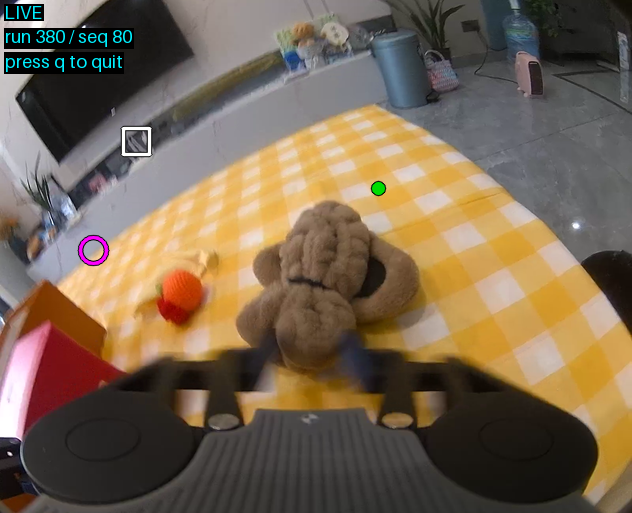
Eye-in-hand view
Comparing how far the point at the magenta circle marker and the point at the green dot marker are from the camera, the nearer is the point at the green dot marker.
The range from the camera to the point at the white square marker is 1.4 metres.
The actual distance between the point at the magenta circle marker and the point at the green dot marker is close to 2.1 metres.
